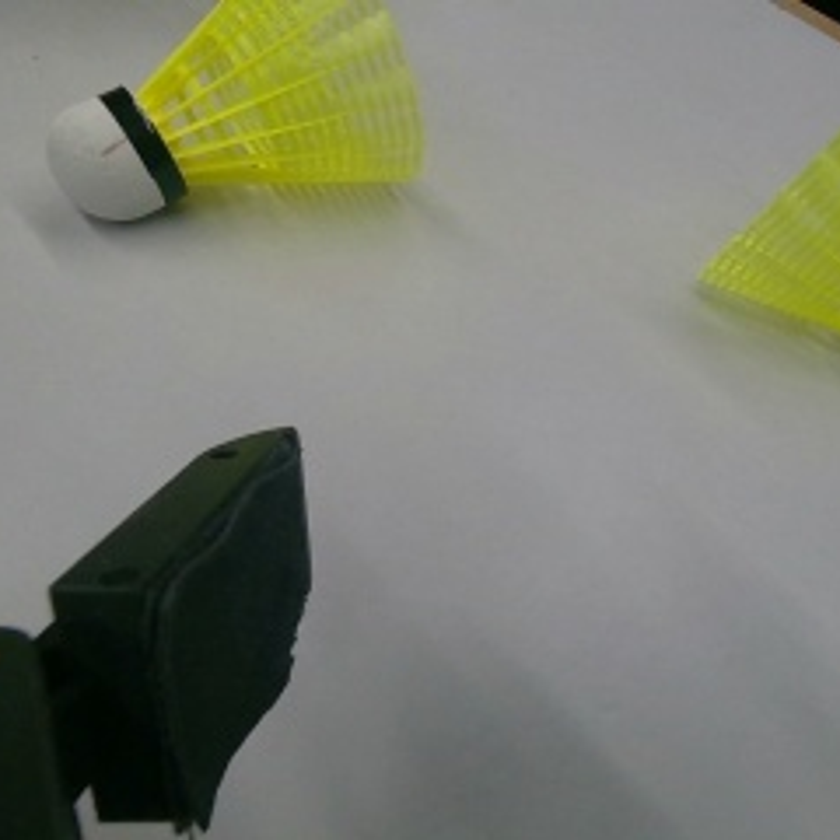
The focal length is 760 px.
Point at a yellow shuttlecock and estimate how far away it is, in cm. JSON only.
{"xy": [274, 103], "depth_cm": 18.1}
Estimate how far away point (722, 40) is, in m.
0.35
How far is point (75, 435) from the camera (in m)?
0.14
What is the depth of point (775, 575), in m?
0.16
